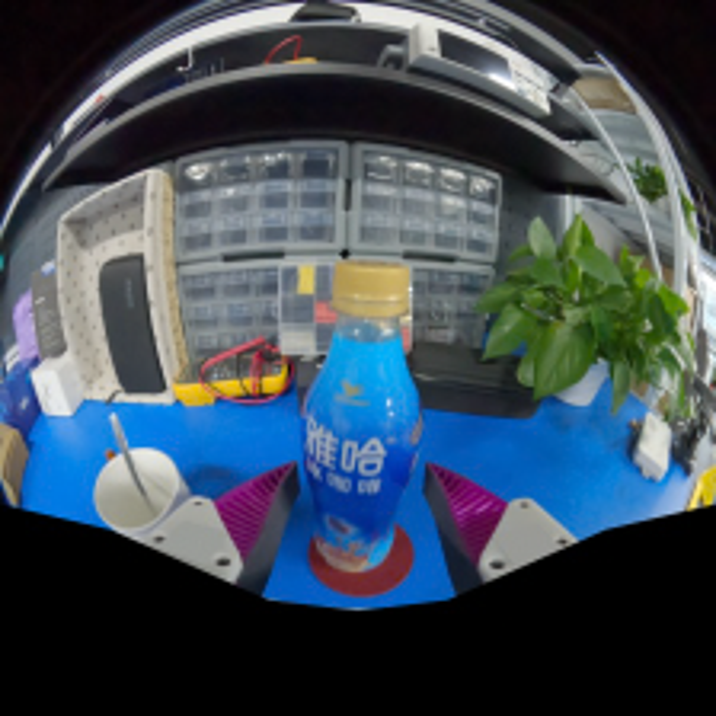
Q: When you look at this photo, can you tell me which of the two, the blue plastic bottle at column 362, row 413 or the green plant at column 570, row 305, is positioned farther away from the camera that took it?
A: the green plant
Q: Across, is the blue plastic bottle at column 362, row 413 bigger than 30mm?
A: yes
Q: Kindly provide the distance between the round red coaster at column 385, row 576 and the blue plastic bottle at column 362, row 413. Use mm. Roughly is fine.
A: 166mm
